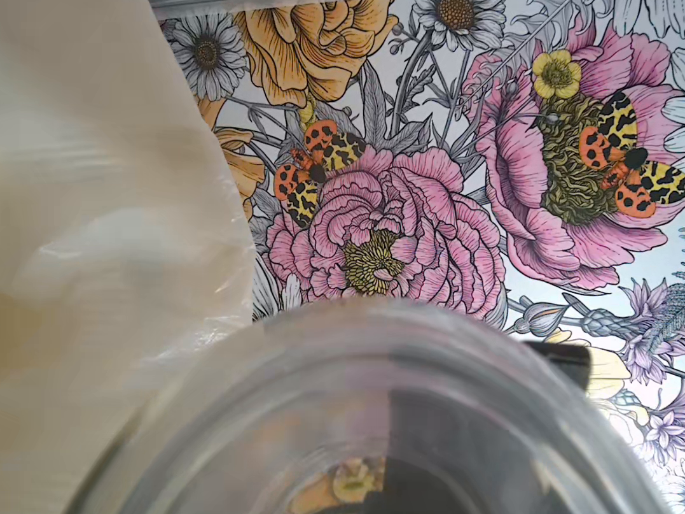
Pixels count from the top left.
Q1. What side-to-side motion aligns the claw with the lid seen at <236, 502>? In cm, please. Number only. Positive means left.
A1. 2.8

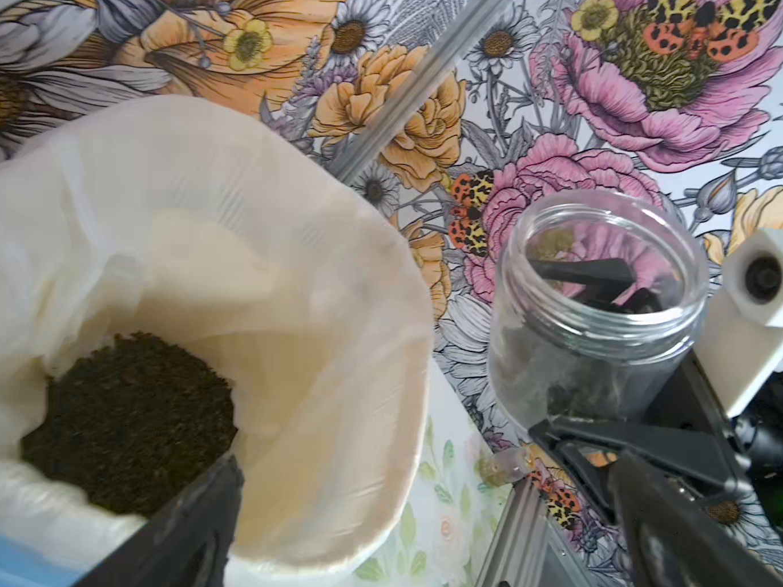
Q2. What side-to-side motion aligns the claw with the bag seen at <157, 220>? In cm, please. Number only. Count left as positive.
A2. 20.8

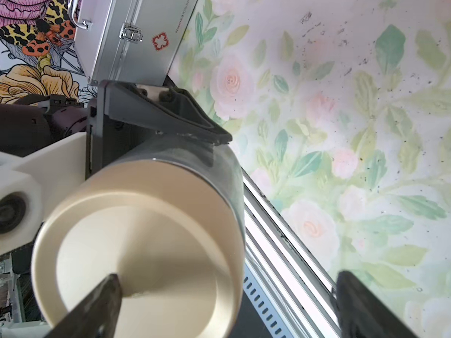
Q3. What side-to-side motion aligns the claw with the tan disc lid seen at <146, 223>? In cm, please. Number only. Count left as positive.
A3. 2.8

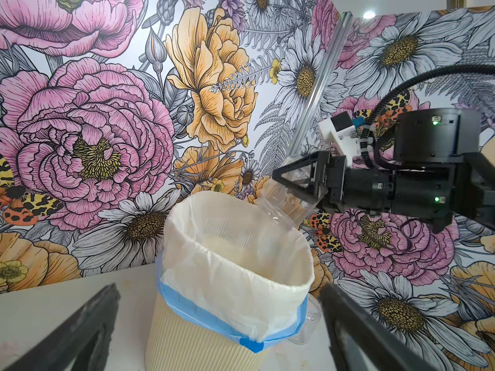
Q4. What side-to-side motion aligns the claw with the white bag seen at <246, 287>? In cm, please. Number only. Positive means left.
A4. -3.0

